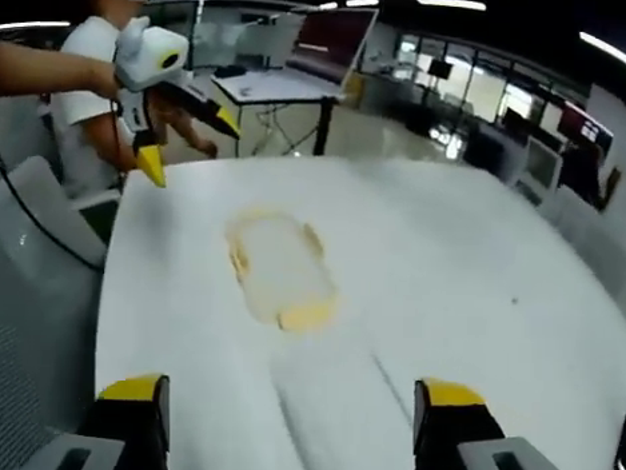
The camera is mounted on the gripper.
Question: What distance is the spot at pixel <373, 135> from the camera at?
[A] 351.5 centimeters
[B] 645.3 centimeters
[C] 191.4 centimeters
Answer: [A] 351.5 centimeters

Question: Please compute the straight-line distance between the spot at pixel <75, 216> and the spot at pixel <176, 255>.
[A] 30.3 centimeters
[B] 3.6 centimeters
[C] 7.3 centimeters
[D] 14.9 centimeters
Answer: [D] 14.9 centimeters

Question: What is the distance between the spot at pixel <251, 417> and the spot at pixel <243, 283>, measured point to point?
[A] 15.5 centimeters
[B] 4.0 centimeters
[C] 7.8 centimeters
[D] 30.6 centimeters
Answer: [A] 15.5 centimeters

Question: I want the one farther from the camera, the spot at pixel <176, 255> or the spot at pixel <461, 198>.
[A] the spot at pixel <176, 255>
[B] the spot at pixel <461, 198>
Answer: [B] the spot at pixel <461, 198>

